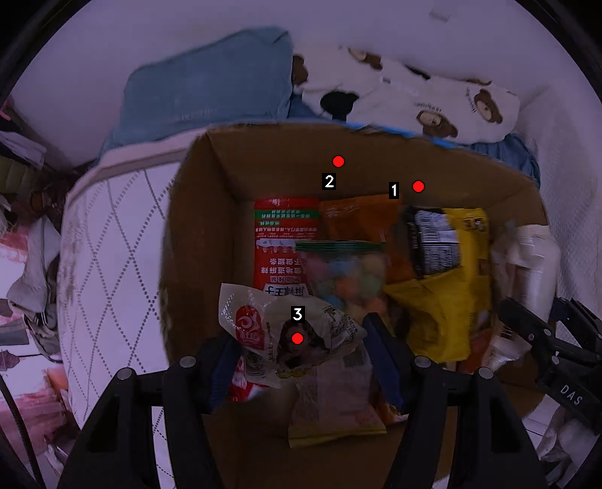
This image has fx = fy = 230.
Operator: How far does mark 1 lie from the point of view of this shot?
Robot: Approximately 18.7 cm.
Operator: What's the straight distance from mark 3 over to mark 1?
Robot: Approximately 17.5 cm.
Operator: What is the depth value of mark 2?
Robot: Approximately 15.4 cm.
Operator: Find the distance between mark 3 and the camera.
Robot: Approximately 9.4 cm.
